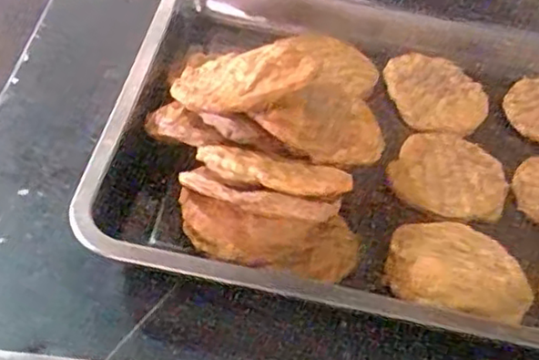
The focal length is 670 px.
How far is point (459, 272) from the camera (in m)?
0.471
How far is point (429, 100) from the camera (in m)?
0.640
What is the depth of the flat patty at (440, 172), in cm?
56.7
